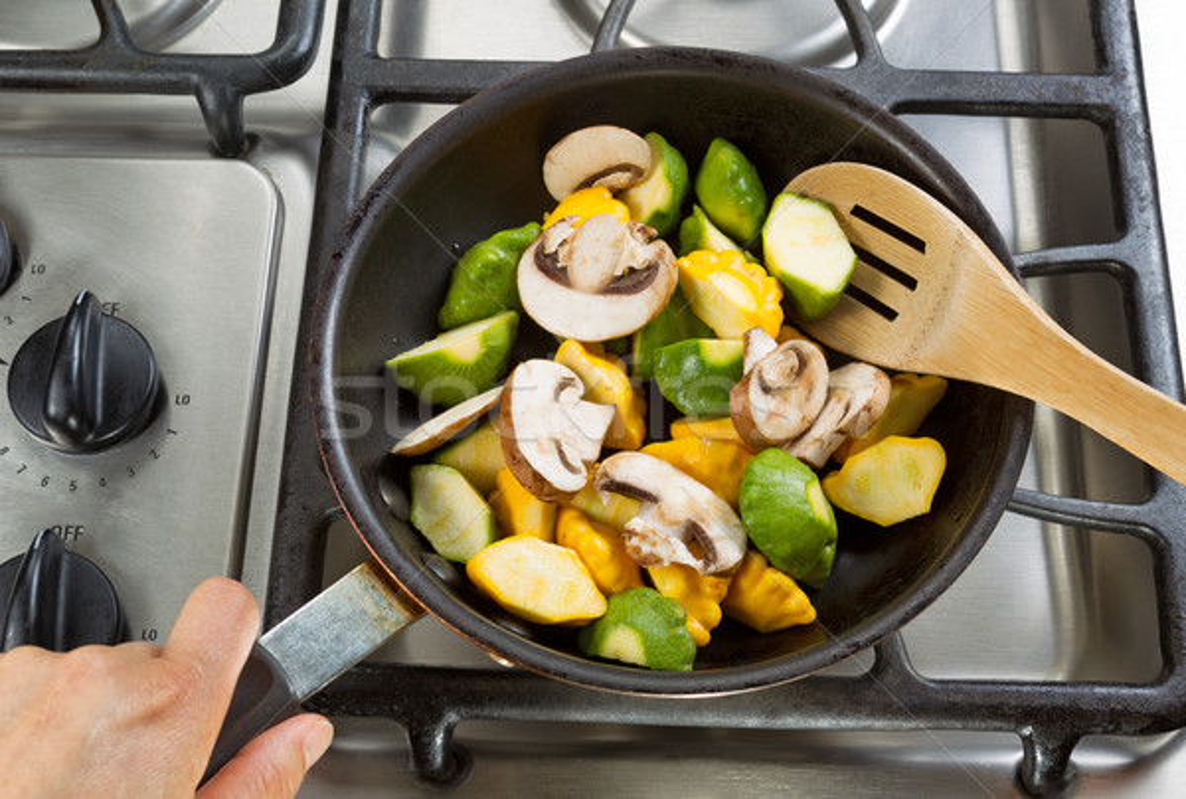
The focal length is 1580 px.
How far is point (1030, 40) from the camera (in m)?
0.68
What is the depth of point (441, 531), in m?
0.55
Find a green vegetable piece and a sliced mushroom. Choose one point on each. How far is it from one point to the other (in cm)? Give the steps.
Green vegetable piece: at (789, 515), depth ≈ 52.2 cm
Sliced mushroom: at (595, 277), depth ≈ 56.2 cm
Difference across the image ≈ 10.4 cm
Depth difference = 56.2 - 52.2 = 4.0 cm
Straight-line distance = √(difference across the image² + depth difference²) = √(10.4² + 4.0²) = 11.1 cm
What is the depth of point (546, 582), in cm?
52.2
